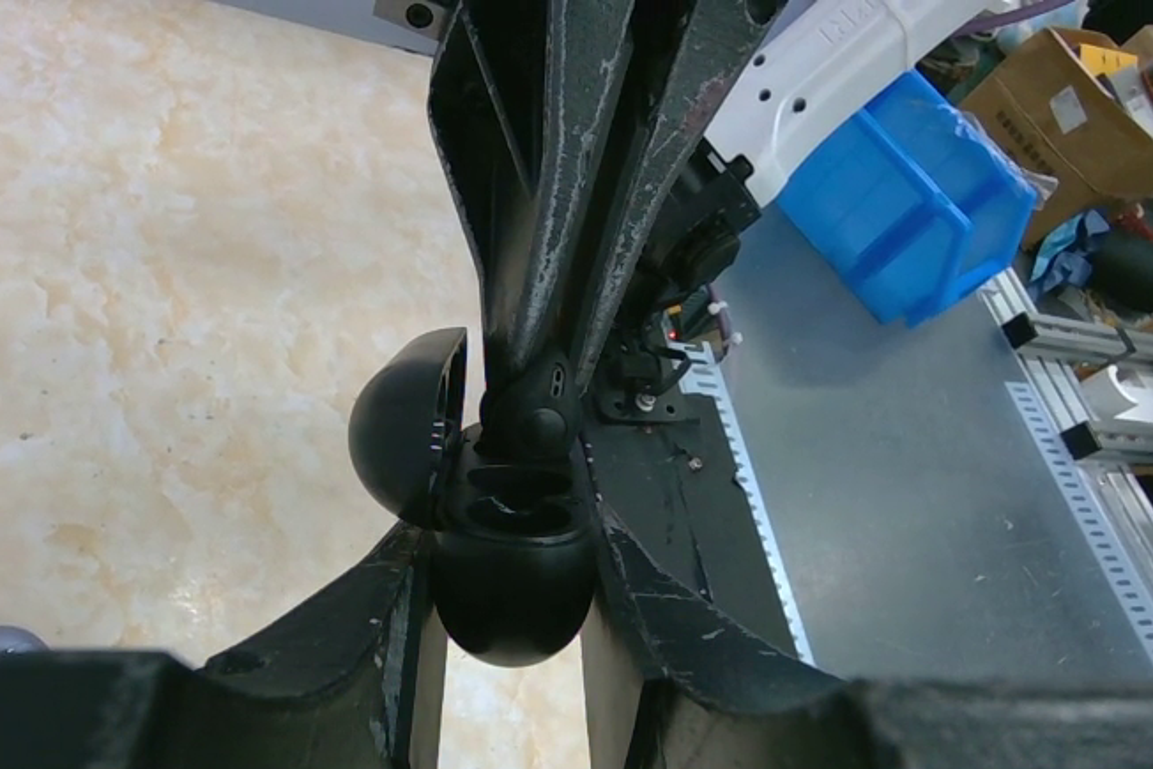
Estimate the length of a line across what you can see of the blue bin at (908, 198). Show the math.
Real size ≈ 18.6 cm
Edge pixels: (837, 271), (987, 141)
Size in the image = sqrt((987 - 837)^2 + (271 - 141)^2) = 198 px
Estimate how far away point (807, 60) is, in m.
0.406
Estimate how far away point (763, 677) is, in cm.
6.9
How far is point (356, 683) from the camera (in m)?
0.064
